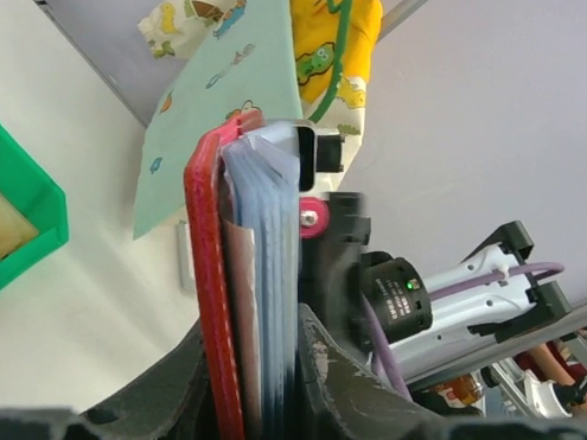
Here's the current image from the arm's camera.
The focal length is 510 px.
Comparing how far the green bin near <8, 190> and the credit cards near <267, 255> are from the camera, the nearer is the credit cards.
The camera depth at the point at <310, 356> is 10 cm.
distance from the credit cards near <267, 255> to the point at <310, 356> is roughly 3 cm
Measured from the camera, the point at <115, 55> is 91 cm away.
